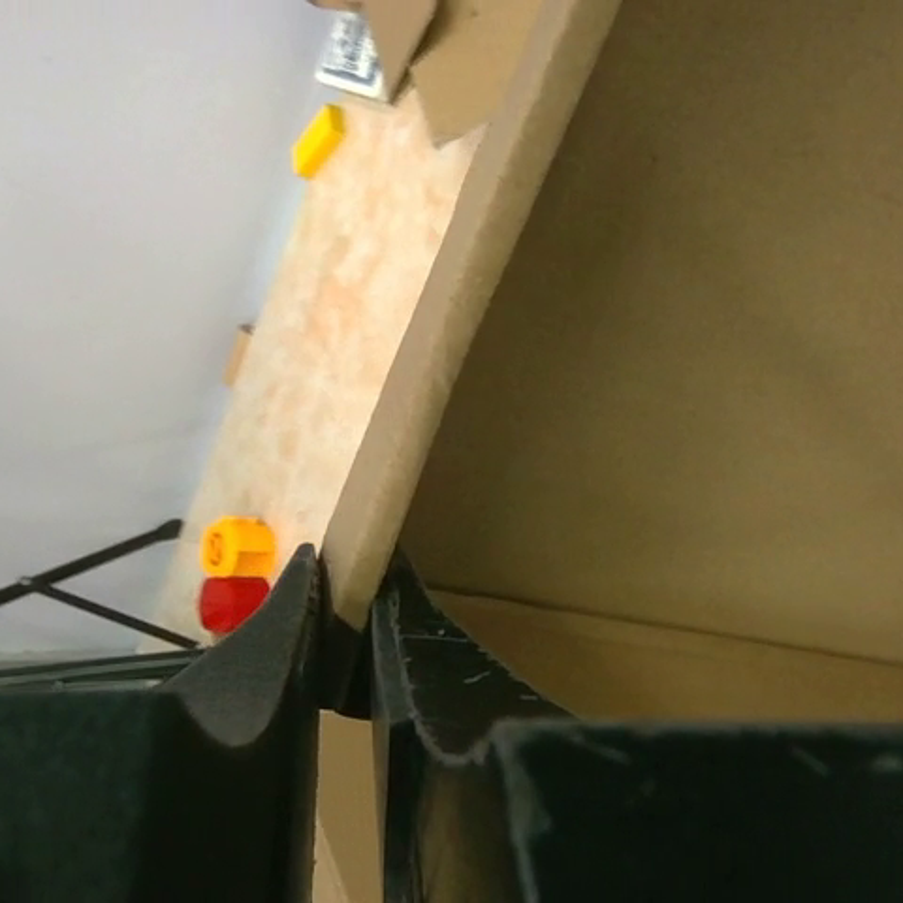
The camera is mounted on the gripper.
Fingertips to the plain brown corrugated paper box near column 745, row 459, what's the distance? Use cm. Number only.
=> 7.5
